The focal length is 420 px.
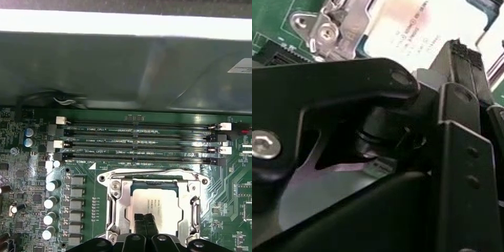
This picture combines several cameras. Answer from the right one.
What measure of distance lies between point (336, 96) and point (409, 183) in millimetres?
26

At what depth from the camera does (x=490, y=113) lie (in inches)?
4.73

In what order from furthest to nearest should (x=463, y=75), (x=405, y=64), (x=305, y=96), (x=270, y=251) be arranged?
(x=405, y=64) > (x=463, y=75) > (x=305, y=96) > (x=270, y=251)

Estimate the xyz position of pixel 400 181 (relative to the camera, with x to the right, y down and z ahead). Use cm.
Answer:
(0.5, 1.1, 8.7)

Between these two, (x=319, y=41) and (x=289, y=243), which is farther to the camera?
(x=319, y=41)

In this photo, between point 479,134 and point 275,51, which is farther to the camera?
point 275,51

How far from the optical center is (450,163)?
3.38 inches

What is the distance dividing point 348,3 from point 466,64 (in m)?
0.057

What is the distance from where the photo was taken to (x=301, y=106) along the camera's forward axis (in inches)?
3.47

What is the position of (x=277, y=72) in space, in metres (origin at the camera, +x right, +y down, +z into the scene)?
(-0.022, -0.012, 0.095)

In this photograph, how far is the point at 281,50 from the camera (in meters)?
0.192

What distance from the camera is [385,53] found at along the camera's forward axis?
17.8 cm

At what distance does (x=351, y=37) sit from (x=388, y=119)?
0.079 m

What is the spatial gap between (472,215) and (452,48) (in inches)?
3.43

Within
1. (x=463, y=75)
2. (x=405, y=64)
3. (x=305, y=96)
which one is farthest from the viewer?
(x=405, y=64)

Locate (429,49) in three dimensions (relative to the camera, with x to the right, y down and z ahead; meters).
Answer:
(0.022, -0.032, 0.174)

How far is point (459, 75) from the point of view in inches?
5.30

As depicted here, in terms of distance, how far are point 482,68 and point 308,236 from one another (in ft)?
0.326

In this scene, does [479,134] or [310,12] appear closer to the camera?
[479,134]

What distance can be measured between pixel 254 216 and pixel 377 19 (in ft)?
0.370

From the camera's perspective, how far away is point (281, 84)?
0.300ft

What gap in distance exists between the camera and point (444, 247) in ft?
0.218

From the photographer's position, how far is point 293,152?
7.7 centimetres
